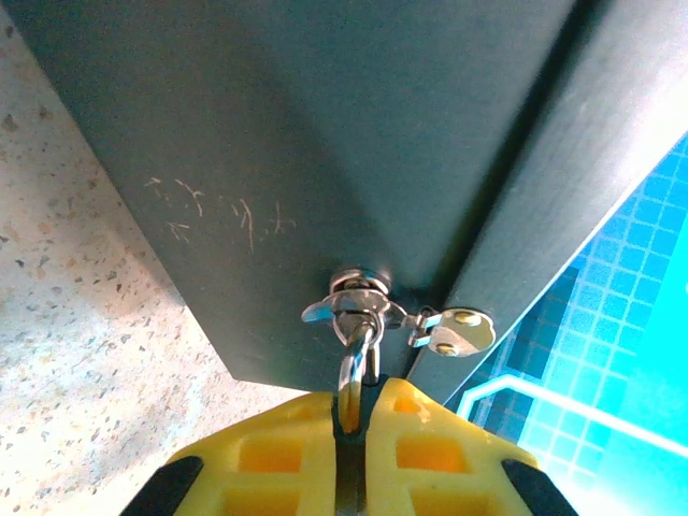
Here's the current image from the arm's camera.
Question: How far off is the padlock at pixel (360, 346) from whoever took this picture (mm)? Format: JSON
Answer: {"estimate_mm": 83}

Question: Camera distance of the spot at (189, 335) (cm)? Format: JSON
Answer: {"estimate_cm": 17.4}

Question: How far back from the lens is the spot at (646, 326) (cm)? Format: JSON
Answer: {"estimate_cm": 60.0}

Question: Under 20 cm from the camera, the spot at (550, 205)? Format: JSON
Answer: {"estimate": true}

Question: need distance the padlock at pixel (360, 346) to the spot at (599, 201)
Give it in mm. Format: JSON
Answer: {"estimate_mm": 48}

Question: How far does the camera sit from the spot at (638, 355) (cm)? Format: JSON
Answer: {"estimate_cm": 59.9}

